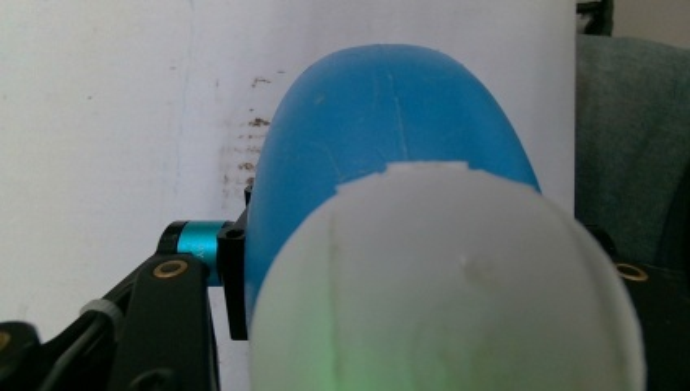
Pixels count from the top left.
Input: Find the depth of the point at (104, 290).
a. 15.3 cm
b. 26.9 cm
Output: b. 26.9 cm
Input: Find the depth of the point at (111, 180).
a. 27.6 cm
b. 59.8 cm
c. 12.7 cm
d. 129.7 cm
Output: a. 27.6 cm
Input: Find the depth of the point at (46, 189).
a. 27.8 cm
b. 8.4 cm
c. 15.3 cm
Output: a. 27.8 cm
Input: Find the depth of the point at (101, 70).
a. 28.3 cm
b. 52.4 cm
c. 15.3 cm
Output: a. 28.3 cm
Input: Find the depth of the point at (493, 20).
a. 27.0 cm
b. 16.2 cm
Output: a. 27.0 cm
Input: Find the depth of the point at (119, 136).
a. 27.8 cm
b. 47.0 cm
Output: a. 27.8 cm
